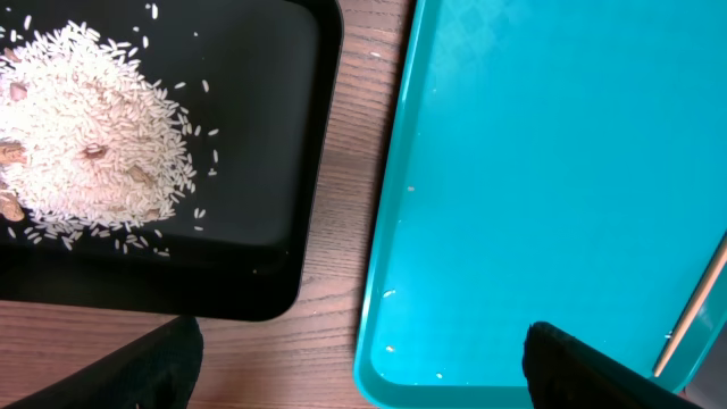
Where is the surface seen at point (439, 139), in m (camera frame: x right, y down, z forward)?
(0.046, -0.041, 0.230)

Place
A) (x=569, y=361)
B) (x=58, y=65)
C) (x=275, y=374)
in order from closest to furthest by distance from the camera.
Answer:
(x=569, y=361)
(x=58, y=65)
(x=275, y=374)

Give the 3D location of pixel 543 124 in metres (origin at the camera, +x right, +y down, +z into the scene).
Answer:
(0.114, -0.052, 0.235)

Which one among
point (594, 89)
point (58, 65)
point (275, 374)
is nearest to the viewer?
point (58, 65)

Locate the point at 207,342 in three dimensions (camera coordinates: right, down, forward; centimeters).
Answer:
(-11.4, 9.9, 26.6)

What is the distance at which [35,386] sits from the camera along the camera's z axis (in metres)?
0.261

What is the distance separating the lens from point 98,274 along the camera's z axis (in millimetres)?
225

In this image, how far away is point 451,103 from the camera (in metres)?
0.223

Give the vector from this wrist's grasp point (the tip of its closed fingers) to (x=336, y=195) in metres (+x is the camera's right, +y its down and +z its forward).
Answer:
(-0.017, -0.040, 0.142)

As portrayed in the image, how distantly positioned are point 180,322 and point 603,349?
35.1 cm

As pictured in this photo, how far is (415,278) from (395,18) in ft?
0.554

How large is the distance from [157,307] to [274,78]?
14.7 centimetres

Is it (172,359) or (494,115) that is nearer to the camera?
(172,359)

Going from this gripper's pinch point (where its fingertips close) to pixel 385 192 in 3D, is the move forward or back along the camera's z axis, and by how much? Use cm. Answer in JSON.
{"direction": "forward", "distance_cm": 13.5}

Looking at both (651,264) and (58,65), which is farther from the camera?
(651,264)

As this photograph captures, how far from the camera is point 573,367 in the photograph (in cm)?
7.5

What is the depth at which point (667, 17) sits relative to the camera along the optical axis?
220 mm

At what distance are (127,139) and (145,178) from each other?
0.078 feet

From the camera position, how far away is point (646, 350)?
1.052 ft

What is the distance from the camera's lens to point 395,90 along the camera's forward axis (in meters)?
0.218

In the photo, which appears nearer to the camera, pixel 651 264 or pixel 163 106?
pixel 163 106

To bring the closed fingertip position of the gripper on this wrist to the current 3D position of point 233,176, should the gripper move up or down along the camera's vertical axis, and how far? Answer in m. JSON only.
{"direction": "up", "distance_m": 0.051}

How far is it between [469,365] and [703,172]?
0.224 metres

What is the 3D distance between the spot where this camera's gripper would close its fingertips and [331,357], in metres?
0.209

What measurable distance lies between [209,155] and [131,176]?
0.149 ft

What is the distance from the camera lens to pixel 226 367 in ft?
0.906

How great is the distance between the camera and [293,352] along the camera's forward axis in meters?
0.279
